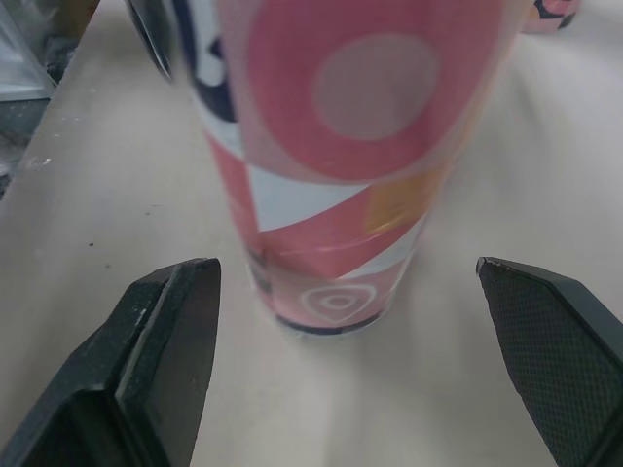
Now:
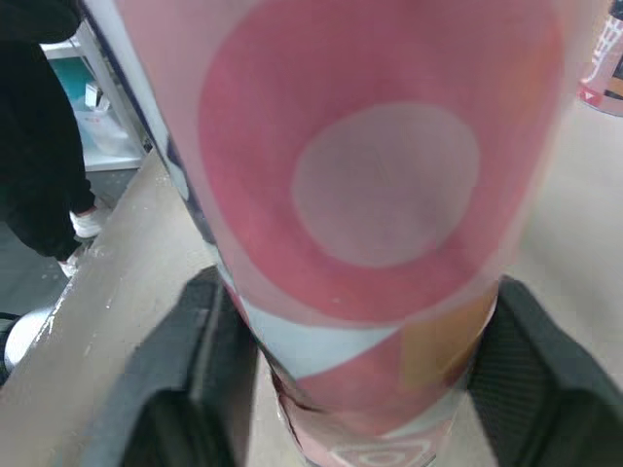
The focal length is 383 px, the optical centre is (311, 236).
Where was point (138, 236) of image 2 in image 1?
[74, 147]
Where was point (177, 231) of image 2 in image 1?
[115, 140]
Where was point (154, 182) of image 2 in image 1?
[81, 93]
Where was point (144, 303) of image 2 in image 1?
[92, 207]
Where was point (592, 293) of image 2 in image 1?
[488, 176]
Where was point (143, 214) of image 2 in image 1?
[75, 125]
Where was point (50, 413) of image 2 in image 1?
[13, 307]
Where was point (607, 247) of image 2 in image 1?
[503, 141]
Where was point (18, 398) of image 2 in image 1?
out of view
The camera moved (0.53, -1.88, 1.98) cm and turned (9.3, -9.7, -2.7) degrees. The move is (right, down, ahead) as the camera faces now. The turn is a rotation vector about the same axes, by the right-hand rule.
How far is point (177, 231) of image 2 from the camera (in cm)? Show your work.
Match in image 1: (115, 140)
Lens distortion: small
With the camera's turn undone = (115, 140) rotated by (-9.3, 9.7, 2.7) degrees = (198, 201)
Shift in y = 201 - 231 = -30 px
Pixels from centre = 201 - 236 = -35 px
Depth = (focal length * move down - pixels from centre * move ahead) / shift = (383 * (-1.88) - (-35) * 1.98) / (-30) = (-720.04 - (-69.3)) / (-30) = -650.74 / (-30) = 21.7 cm
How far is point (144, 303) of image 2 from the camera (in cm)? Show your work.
Match in image 1: (92, 207)
Lens distortion: small
With the camera's turn undone = (92, 207) rotated by (-9.3, 9.7, 2.7) degrees = (171, 261)
Shift in y = 261 - 303 = -42 px
Pixels from centre = 261 - 236 = 25 px
Depth = (focal length * move down - pixels from centre * move ahead) / shift = (383 * (-1.88) - 25 * 1.98) / (-42) = (-720.04 - 49.5) / (-42) = -769.54 / (-42) = 18.3 cm
